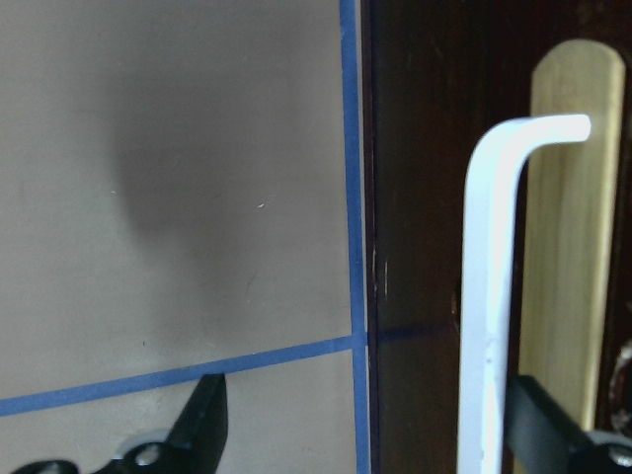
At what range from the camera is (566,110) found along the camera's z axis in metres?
0.132

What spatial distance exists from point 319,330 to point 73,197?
163 mm

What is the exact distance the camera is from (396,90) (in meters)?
0.240

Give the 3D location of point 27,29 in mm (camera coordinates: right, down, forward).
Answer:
(-142, -100, 219)

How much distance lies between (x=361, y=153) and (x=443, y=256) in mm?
94

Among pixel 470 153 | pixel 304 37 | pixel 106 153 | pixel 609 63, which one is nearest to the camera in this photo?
pixel 609 63

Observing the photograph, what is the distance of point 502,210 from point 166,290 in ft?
0.645

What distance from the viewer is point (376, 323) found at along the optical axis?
0.968 ft

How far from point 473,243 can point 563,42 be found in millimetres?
63

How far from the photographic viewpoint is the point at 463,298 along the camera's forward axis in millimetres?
140

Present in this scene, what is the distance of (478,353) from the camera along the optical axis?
136 mm

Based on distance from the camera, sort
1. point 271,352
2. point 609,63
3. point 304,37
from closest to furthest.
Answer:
1. point 609,63
2. point 304,37
3. point 271,352

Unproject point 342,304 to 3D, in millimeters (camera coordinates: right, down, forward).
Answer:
(14, 45, 298)

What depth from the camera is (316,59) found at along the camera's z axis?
0.872ft

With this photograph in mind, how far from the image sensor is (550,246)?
0.463ft

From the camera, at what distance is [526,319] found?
0.154 meters

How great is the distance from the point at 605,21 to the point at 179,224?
213 millimetres

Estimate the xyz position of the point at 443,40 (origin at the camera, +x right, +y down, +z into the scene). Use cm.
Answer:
(5.4, -8.5, 20.0)

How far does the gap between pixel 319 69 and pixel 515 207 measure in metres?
0.159

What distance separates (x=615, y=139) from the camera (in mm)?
120

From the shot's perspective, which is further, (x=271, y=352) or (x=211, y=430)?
(x=271, y=352)
